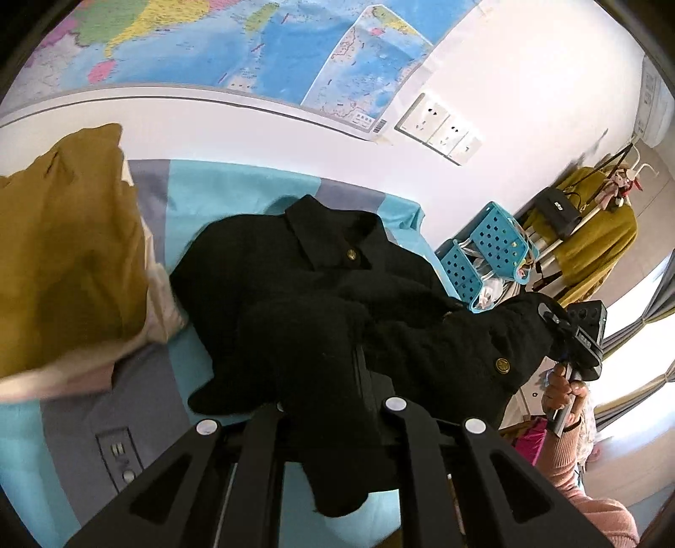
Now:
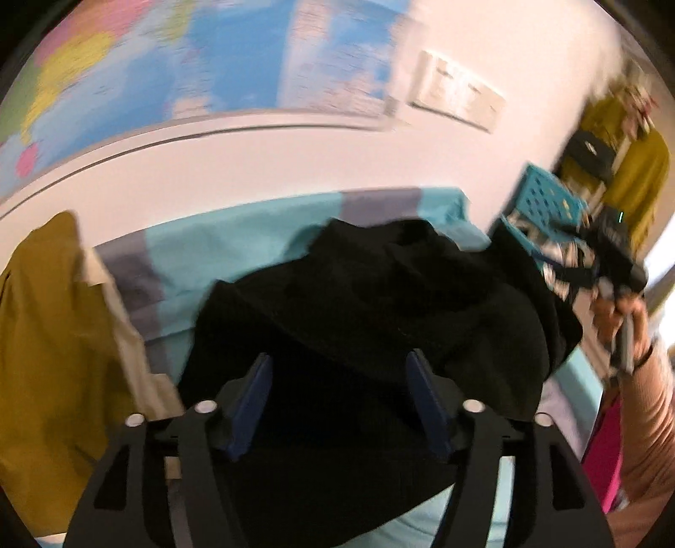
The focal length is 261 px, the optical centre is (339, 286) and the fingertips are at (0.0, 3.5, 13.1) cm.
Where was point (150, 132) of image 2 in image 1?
[205, 91]
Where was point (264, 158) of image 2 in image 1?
[276, 137]
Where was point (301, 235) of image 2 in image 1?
[281, 200]
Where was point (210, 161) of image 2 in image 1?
[238, 126]
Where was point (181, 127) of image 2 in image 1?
[227, 95]
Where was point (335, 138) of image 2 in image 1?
[331, 138]
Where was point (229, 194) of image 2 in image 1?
[242, 154]
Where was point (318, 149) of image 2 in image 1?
[316, 142]
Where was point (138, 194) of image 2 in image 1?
[178, 132]
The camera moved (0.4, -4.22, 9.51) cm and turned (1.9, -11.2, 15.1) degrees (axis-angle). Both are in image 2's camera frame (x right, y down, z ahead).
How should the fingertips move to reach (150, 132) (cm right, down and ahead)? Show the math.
In image 1: (205, 91)
Lens distortion: large, but it mostly cancels out here
Without the rotation = (205, 91) rotated by (-1.9, 11.2, -15.1) degrees = (227, 151)
Disparity in x = 227 - 150 = 77 px
Pixels from centre = 227 - 339 = -112 px
Depth = (focal length * move right - pixels from centre * move ahead) / disparity = (261 * 0.4 - (-112) * 9.51) / 77 = (104.4 - (-1065.12)) / 77 = 1169.52 / 77 = 15.2 cm
Right of the camera: about -16.7 cm
Down from the camera: about -13.5 cm
From the fingertips = (right, down, depth) - fingertips = (-16.7, -13.5, 15.2) - (0.0, 3.5, 13.1) = (-16.7, -17.0, 2.1) cm
If I closed now, would that point be between the fingertips? no
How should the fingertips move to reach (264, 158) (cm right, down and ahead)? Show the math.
In image 1: (276, 137)
Lens distortion: too large to triangulate
Depth: about 24.8 cm
Right of the camera: about -8.2 cm
Down from the camera: about -13.7 cm
From the fingertips = (right, down, depth) - fingertips = (-8.2, -13.7, 24.8) - (0.0, 3.5, 13.1) = (-8.2, -17.2, 11.7) cm
If I closed now, would that point be between the fingertips? no
